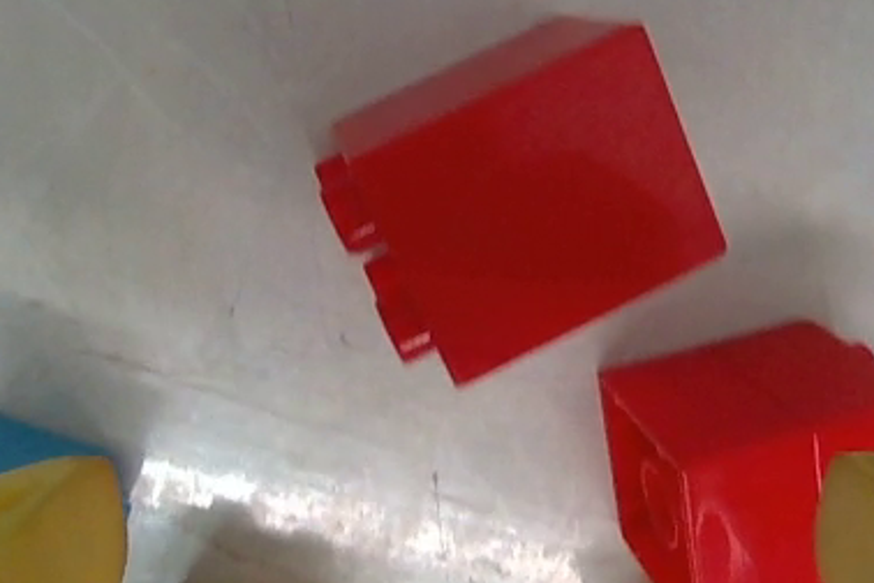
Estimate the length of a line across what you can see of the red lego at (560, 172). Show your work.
True size ≈ 4.4 cm
Endpoints: (365, 270), (675, 115)
Size in the image = sqrt((675 - 365)^2 + (270 - 115)^2) = 347 px
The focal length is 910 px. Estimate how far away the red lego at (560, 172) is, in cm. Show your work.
Distance = focal length * true size / size in the image = 910 * 4.4 / 347 = 11.5 cm
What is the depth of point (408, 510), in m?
0.146
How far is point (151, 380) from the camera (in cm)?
13.4
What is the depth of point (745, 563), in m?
0.123
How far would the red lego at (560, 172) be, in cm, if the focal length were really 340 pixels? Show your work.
Distance = focal length * true size / size in the image = 340 * 4.4 / 347 = 4.3 cm
